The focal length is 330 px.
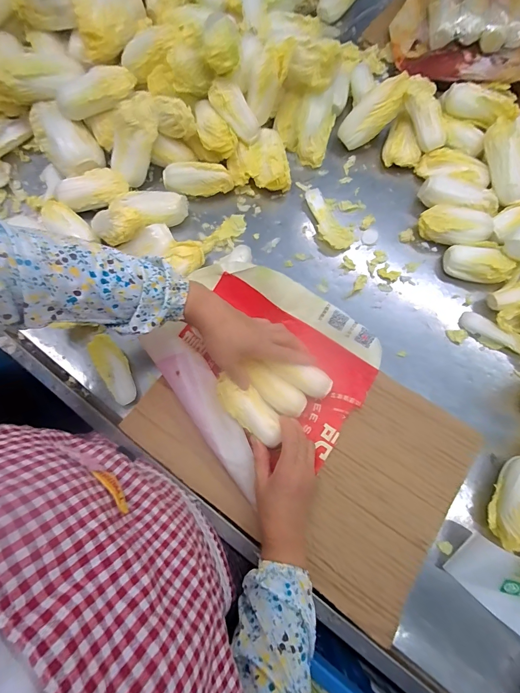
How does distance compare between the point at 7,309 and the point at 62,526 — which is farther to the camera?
the point at 7,309

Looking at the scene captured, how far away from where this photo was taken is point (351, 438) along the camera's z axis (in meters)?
0.460

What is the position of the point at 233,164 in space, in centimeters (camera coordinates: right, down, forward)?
(-4.2, -28.7, 52.8)

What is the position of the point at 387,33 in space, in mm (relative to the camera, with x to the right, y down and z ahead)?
(247, -608, 650)

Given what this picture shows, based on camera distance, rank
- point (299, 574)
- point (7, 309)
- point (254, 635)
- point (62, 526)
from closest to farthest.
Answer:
point (62, 526), point (7, 309), point (254, 635), point (299, 574)

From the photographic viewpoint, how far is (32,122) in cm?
55.0

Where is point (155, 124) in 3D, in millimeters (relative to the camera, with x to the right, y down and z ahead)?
(-161, -342, 514)

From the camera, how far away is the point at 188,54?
1.560ft

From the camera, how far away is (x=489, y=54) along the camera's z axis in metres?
0.628

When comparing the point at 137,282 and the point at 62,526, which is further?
the point at 137,282

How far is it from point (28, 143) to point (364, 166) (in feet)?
1.943

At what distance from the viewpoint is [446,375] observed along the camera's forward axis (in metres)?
0.485

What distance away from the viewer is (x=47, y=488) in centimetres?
19.8

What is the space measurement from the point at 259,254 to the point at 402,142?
0.986 ft

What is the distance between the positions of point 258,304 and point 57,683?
40.8 cm

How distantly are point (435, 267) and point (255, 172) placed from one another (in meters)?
0.323

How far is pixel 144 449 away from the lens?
0.438 metres

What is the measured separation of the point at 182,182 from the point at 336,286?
0.295m

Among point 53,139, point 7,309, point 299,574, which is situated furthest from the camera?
point 53,139

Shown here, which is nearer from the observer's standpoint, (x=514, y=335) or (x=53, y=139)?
(x=514, y=335)

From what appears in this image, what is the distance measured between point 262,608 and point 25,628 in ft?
0.838

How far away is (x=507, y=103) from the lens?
53.1 centimetres

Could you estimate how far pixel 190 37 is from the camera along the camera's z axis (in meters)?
0.515
